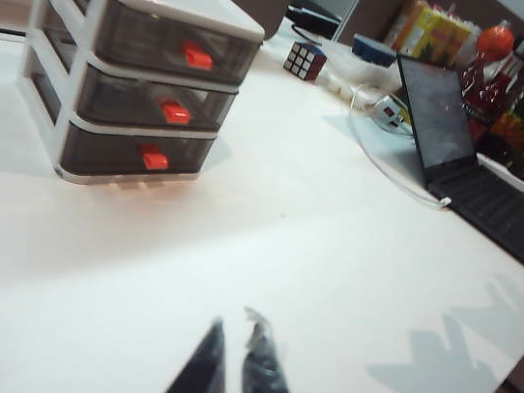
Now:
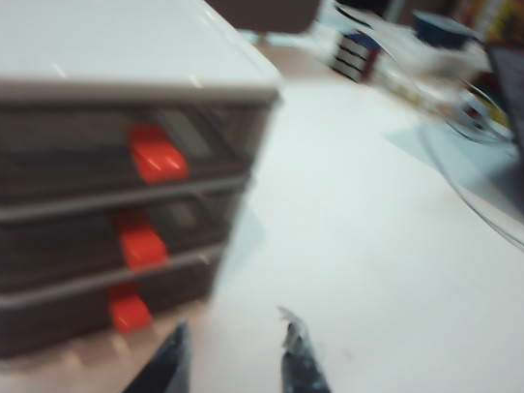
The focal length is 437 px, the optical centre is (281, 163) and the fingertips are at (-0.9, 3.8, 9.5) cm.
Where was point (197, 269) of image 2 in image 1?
[195, 149]
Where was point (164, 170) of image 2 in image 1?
[200, 63]
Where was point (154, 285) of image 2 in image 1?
[169, 152]
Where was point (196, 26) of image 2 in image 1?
out of view
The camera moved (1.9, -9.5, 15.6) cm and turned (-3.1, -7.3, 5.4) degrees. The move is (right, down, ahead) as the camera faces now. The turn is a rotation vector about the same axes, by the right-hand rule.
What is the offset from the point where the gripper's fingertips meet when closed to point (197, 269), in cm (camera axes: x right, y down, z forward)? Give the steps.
Same point in image 1: (195, 149)
Lens distortion: small
Corrected for the turn = (195, 149) rotated by (3.1, 7.3, -5.4) degrees = (249, 131)
Disparity in y = 131 − 269 = -138 px
Pixels from centre = 131 − 163 = -32 px
Depth = (focal length × move down − pixels from centre × move ahead) / disparity = (437 × (-9.5) − (-32) × 15.6) / (-138) = (-4151.5 − (-499.2)) / (-138) = -3652.3 / (-138) = 26.5 cm
Right of the camera = (x − centre x) × depth / focal length = (197 − 281) × 26.5 / 437 = -5.1 cm
Down from the camera = (y − centre y) × depth / focal length = (269 − 163) × 26.5 / 437 = 6.4 cm
Offset = (right, down, depth) − fingertips = (-5.1, 6.4, 26.5) − (-0.9, 3.8, 9.5) = (-4.2, 2.6, 17.0) cm
If I closed now, would that point be between the fingertips? no
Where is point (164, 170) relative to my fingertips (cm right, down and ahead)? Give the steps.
Same point in image 1: (200, 63)
Lens distortion: small
Corrected for the turn = (200, 63) rotated by (3.1, 7.3, -5.4) degrees = (246, 45)
Disparity in y = 45 − 170 = -125 px
Pixels from centre = 45 − 163 = -118 px
Depth = (focal length × move down − pixels from centre × move ahead) / disparity = (437 × (-9.5) − (-118) × 15.6) / (-125) = (-4151.5 − (-1840.8)) / (-125) = -2310.7 / (-125) = 18.5 cm
Right of the camera = (x − centre x) × depth / focal length = (164 − 281) × 18.5 / 437 = -5.0 cm
Down from the camera = (y − centre y) × depth / focal length = (170 − 163) × 18.5 / 437 = 0.3 cm
Offset = (right, down, depth) − fingertips = (-5.0, 0.3, 18.5) − (-0.9, 3.8, 9.5) = (-4.1, -3.5, 9.0) cm
If I closed now, would that point be between the fingertips? no
